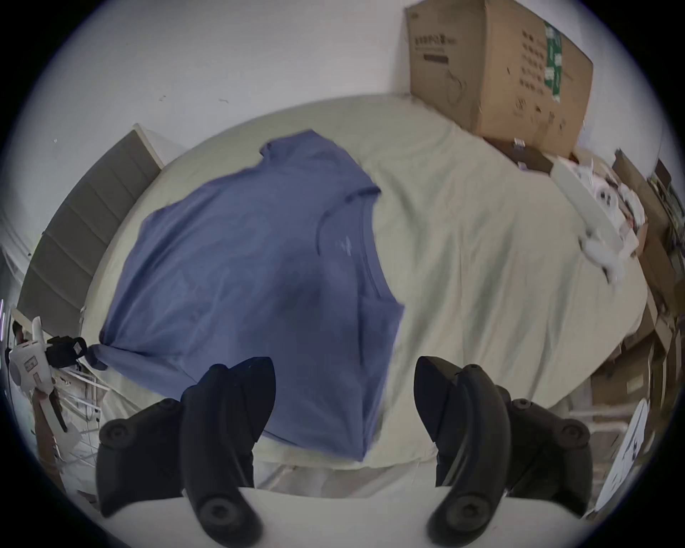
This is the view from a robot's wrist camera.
Query: dist the spot at (x=379, y=335) to the spot at (x=377, y=325) in cm?
Result: roughly 1.1 cm
Query: Please estimate how far the spot at (x=331, y=196) lies from the spot at (x=269, y=176). (in cm)
Result: Straight line: 14.2 cm.
Query: Check which of the spot at (x=331, y=196) and the spot at (x=284, y=384) is farther from the camera.
Result: Looks like the spot at (x=331, y=196).
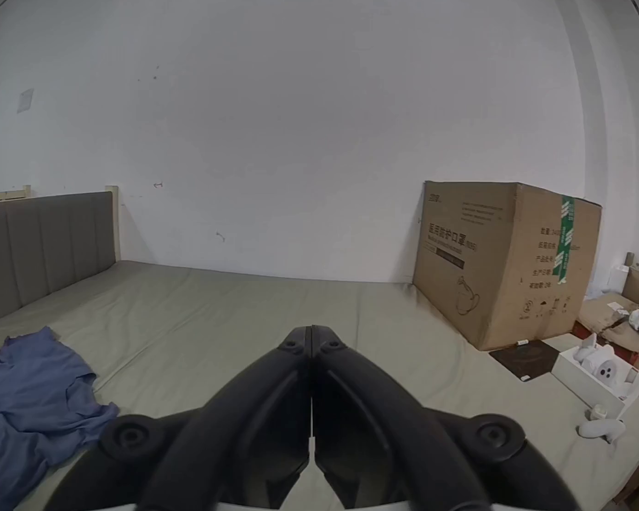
Query: dist the spot at (x=247, y=211) to the spot at (x=181, y=318) in cm?
Result: roughly 57.3 cm
Query: Please estimate how far the spot at (x=85, y=221) lies from the spot at (x=420, y=365). (in cm)
Result: Straight line: 133.5 cm.
Query: Check which of the spot at (x=247, y=211) and the spot at (x=181, y=318) is farther from the camera.
Result: Looks like the spot at (x=247, y=211).
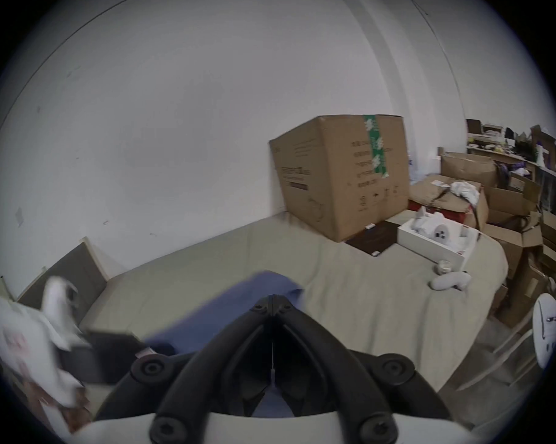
Query: dist the spot at (x=357, y=187) to the spot at (x=379, y=300) in cm?
Result: roughly 43.7 cm
Query: Please estimate how far the spot at (x=189, y=320) lies from the spot at (x=208, y=194). (in cm)
Result: Straight line: 77.8 cm.
Query: Check which of the spot at (x=281, y=117) and the spot at (x=189, y=320) is farther from the camera.
Result: Looks like the spot at (x=281, y=117).
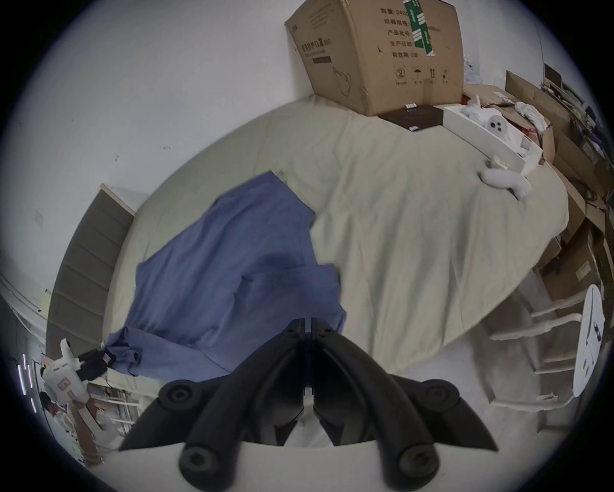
Query: dist the spot at (x=335, y=321) to the spot at (x=357, y=323) in cm?
Result: roughly 2.9 cm
Query: Please estimate how far the spot at (x=368, y=160) lies from the spot at (x=375, y=317). (in cm)
Result: Straight line: 32.1 cm.
Query: Check which of the spot at (x=368, y=160) and the spot at (x=335, y=321) is farther from the camera.
Result: Looks like the spot at (x=368, y=160).
